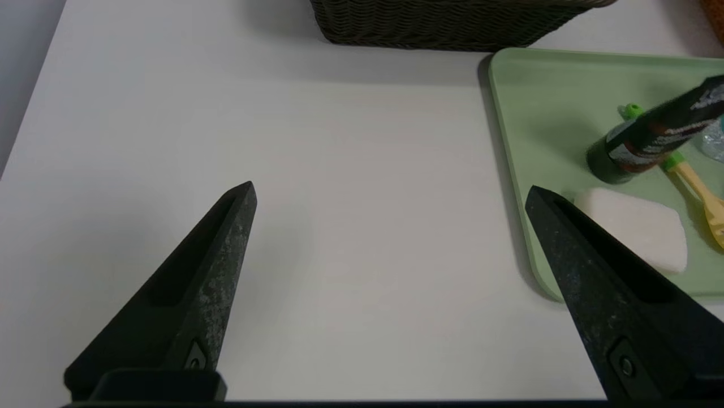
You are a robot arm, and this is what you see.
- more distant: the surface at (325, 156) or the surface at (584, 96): the surface at (584, 96)
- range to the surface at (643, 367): 7.1 centimeters
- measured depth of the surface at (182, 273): 8.2 centimeters
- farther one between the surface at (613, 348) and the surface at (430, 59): the surface at (430, 59)
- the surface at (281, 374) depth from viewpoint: 25.2 centimeters
